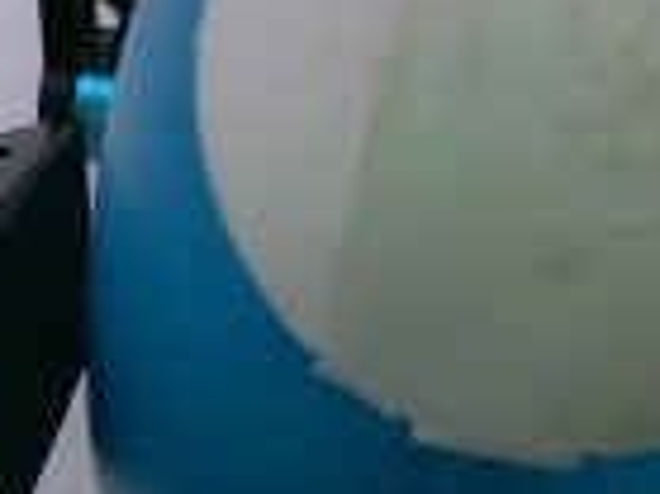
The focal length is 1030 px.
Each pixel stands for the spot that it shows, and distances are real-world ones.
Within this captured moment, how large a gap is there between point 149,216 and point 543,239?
0.109 feet

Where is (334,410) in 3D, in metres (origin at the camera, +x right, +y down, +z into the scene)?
(0.000, 0.012, 0.079)

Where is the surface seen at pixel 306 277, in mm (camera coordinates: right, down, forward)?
(-2, 2, 73)

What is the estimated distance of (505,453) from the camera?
3.01 inches

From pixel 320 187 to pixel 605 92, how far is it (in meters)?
0.020

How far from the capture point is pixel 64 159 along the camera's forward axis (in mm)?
115

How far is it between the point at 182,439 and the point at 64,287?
0.035m

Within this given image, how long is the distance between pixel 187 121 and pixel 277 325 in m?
0.017

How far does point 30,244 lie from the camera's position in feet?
0.327

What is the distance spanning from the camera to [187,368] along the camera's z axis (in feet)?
0.274

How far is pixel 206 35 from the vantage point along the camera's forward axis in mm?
77

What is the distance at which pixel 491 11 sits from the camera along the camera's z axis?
2.40 inches

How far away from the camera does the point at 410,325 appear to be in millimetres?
70

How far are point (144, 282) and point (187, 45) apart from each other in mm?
20

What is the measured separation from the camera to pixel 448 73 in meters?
0.062

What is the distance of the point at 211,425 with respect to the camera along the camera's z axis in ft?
0.274

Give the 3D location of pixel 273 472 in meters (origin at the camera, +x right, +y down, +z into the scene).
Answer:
(-0.004, 0.018, 0.083)
